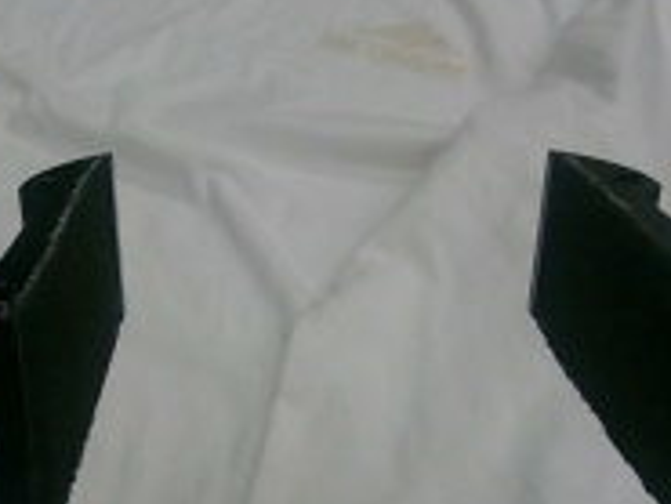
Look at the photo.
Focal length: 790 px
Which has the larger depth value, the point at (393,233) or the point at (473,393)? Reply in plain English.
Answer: Measured from the camera, the farther of the point at (393,233) and the point at (473,393) is the point at (393,233).
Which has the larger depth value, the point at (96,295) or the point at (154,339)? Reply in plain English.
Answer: Measured from the camera, the farther of the point at (96,295) and the point at (154,339) is the point at (154,339).
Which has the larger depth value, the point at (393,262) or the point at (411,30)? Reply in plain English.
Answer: Measured from the camera, the farther of the point at (393,262) and the point at (411,30) is the point at (411,30).
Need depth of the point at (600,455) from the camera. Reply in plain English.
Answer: The depth of the point at (600,455) is 21.4 centimetres.
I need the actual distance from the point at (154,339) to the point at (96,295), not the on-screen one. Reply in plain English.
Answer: Going straight from the point at (154,339) to the point at (96,295) covers 16.4 centimetres.
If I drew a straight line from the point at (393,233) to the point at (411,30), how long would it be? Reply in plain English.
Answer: Measured point to point, the point at (393,233) and the point at (411,30) are 16.6 centimetres apart.
